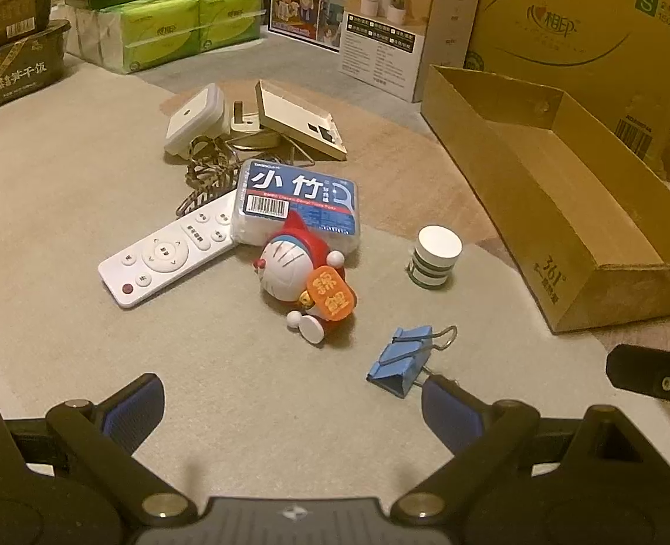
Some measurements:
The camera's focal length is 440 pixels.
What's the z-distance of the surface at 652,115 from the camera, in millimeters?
435 millimeters
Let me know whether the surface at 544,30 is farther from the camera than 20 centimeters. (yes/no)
Yes
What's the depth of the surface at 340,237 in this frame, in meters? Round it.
0.28 meters
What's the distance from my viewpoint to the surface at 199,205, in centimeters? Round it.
31 centimeters
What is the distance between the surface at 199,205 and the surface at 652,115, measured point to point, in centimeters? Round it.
56 centimeters
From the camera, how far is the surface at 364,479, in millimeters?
200 millimeters
